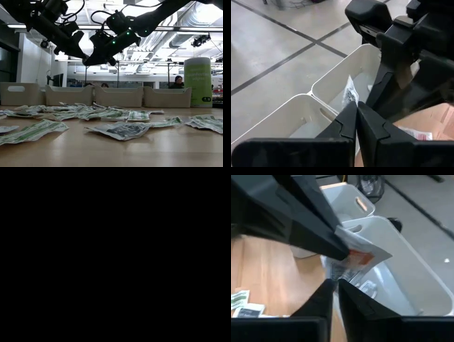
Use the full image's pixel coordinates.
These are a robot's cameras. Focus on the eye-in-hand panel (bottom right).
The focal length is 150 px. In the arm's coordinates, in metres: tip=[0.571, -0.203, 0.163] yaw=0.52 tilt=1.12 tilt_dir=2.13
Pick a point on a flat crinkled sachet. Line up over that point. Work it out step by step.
Flat crinkled sachet: at (359, 258)
Spot straight below the gripper: (337, 283)
Gap right in the image ~ 0.015 m
Gap up in the image ~ 0.005 m
Image right, in the arm's axes = (cos(yaw), sin(yaw)) = (cos(0.52), sin(0.52)) = (0.868, 0.497)
Image up, in the arm's axes = (-sin(yaw), cos(yaw)) = (-0.497, 0.868)
Move = gap right * image right + gap up * image up = 0.015 * (0.868, 0.497) + 0.005 * (-0.497, 0.868) = (0.011, 0.012) m
New position = tip + move = (0.571, -0.203) + (0.011, 0.012) = (0.582, -0.191) m
Length of the move = sqrt(0.011**2 + 0.012**2) = 0.016 m
Lined up before moving (within 0.02 m)? 0.016 < 0.02, so yes
